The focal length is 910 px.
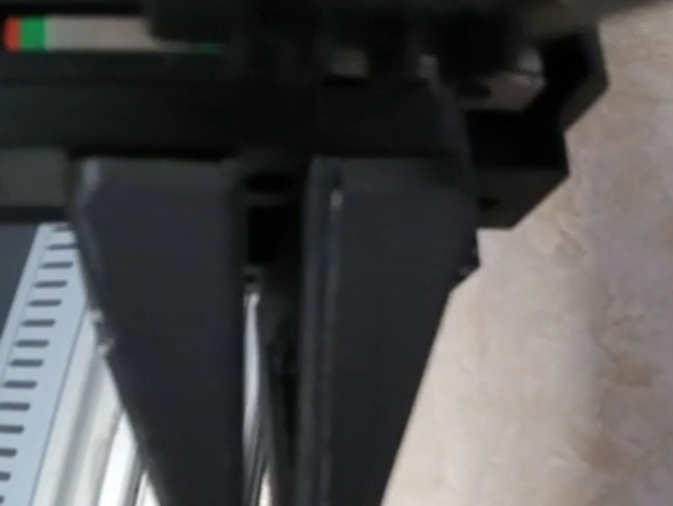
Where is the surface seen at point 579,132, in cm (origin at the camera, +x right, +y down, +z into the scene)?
(11.3, -5.6, 41.7)

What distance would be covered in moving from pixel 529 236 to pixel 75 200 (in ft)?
1.000

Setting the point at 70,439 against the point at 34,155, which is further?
the point at 70,439

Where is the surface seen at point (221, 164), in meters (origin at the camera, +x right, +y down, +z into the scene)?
(-0.014, -0.011, 0.110)

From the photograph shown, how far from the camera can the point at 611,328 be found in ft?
1.166

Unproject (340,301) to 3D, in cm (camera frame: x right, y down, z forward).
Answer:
(0.1, 0.6, 11.2)

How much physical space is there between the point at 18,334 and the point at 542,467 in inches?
9.44

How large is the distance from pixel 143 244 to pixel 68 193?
0.040 ft

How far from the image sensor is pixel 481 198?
0.154 metres

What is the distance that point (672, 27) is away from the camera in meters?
0.447

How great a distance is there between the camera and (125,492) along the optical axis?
348 millimetres

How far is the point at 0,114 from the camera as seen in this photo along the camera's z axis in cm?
10.5

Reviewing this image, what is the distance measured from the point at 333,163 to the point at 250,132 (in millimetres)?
11

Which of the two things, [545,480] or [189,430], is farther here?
[545,480]

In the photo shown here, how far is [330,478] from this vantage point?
11.1 centimetres

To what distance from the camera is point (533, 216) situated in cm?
39.4

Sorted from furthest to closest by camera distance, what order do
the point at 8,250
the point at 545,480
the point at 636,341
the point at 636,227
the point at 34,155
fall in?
the point at 8,250 → the point at 636,227 → the point at 636,341 → the point at 545,480 → the point at 34,155

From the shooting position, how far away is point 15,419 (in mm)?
376

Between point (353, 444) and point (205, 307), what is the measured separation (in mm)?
25

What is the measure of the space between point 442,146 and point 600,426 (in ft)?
0.803

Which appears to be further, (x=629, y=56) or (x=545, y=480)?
(x=629, y=56)

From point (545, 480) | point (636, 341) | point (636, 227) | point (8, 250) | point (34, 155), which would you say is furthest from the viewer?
point (8, 250)

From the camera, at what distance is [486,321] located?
14.47 inches
